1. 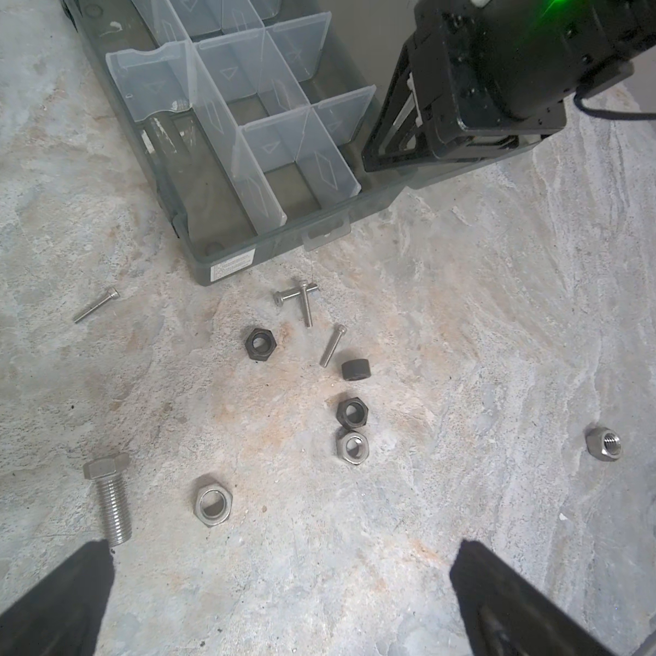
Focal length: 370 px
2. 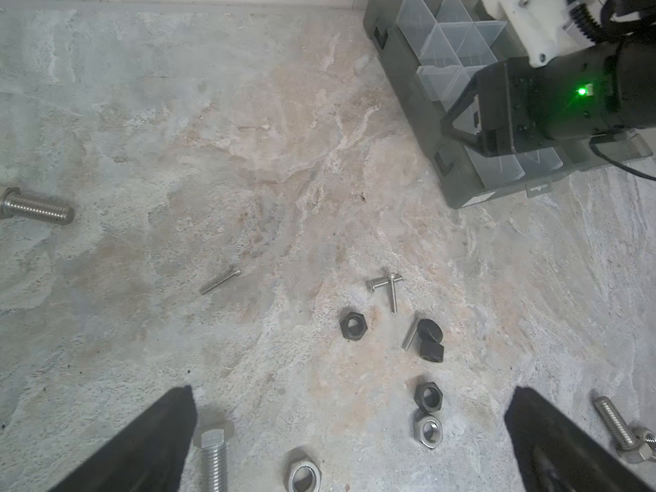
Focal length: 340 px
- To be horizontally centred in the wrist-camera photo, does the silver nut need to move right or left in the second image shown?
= left
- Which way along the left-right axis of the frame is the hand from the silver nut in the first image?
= right
